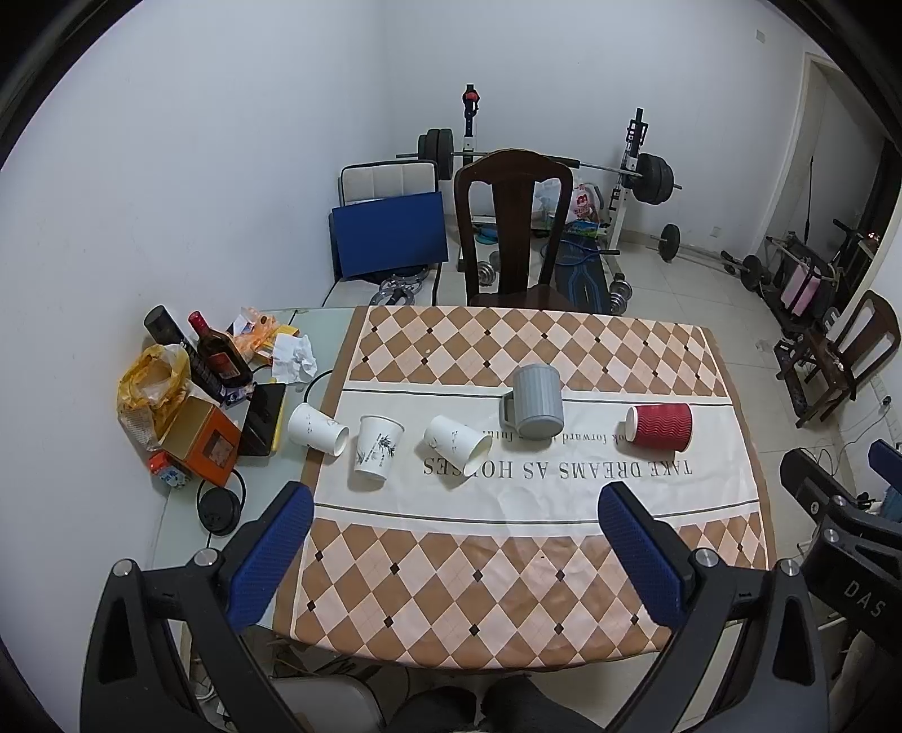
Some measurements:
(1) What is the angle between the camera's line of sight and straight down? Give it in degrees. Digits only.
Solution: 39
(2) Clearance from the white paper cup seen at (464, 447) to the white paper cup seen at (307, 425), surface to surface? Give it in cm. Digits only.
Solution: 12.9
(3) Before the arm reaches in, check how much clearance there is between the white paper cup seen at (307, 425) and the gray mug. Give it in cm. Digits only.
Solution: 26.5
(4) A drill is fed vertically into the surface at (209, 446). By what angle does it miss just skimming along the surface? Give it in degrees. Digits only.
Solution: 1
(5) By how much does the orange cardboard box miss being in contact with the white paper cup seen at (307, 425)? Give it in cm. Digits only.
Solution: 11.3
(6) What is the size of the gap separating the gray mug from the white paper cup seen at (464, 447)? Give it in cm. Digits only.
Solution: 3.8
